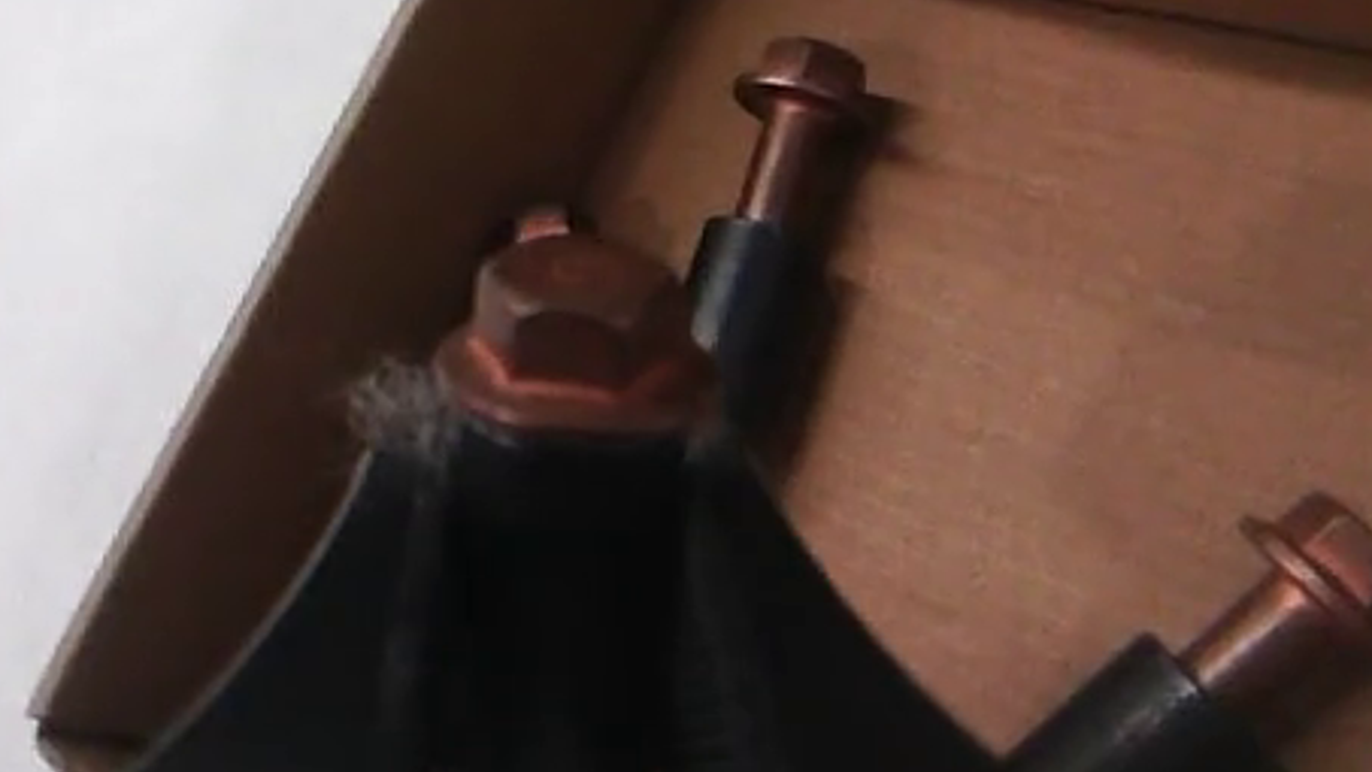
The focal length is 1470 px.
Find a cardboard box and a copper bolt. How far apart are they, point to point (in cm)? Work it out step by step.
Cardboard box: at (1167, 261), depth ≈ 18.8 cm
Copper bolt: at (1343, 603), depth ≈ 15.2 cm
Offset in the image plane ≈ 3.3 cm
Depth offset = 18.8 − 15.2 = 3.6 cm
Straight-line distance = √(offset in the image plane² + depth offset²) = √(3.3² + 3.6²) = 4.9 cm
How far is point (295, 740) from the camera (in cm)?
7.7
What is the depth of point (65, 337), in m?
0.29
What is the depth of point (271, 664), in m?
0.09
